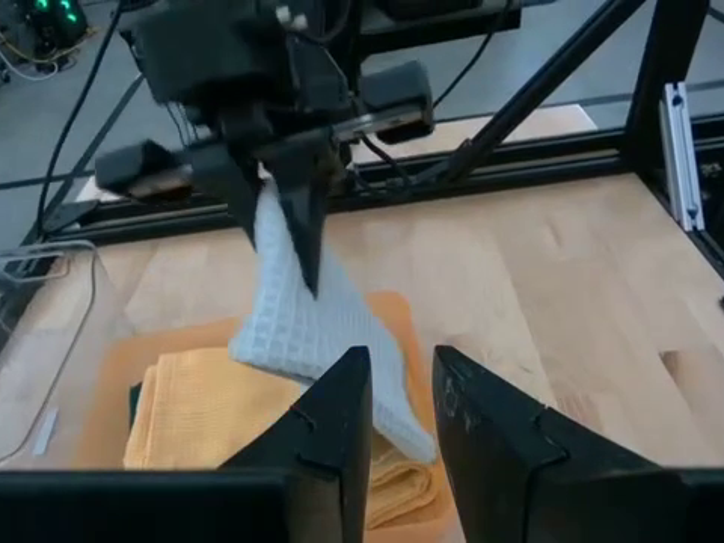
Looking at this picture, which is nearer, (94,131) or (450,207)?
(450,207)

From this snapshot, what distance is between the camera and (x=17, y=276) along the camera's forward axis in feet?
1.799

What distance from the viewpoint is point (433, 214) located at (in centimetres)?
56.7

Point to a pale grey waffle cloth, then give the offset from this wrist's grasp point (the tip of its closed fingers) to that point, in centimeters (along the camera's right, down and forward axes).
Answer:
(311, 332), offset (-3.2, 0.9, 12.1)

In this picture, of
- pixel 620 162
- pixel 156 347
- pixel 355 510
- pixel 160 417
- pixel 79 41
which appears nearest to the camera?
pixel 355 510

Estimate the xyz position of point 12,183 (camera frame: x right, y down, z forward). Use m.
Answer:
(-1.835, -0.463, 2.512)

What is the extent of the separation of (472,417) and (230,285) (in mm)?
475

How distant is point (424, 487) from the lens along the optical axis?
0.323m

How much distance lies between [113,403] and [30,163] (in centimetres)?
288.7

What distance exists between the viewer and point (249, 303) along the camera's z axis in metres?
0.503

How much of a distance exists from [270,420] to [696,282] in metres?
0.397

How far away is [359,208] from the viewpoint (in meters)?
0.591

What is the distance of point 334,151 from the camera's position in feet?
0.834

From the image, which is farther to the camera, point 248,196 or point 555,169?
point 555,169

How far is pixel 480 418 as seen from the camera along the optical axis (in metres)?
0.076

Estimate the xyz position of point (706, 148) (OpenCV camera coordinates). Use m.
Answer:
(0.395, -0.141, 0.563)

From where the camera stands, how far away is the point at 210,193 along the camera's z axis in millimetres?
254

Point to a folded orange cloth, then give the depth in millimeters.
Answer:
(199, 408), 366 millimeters

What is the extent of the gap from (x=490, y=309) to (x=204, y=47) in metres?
0.343
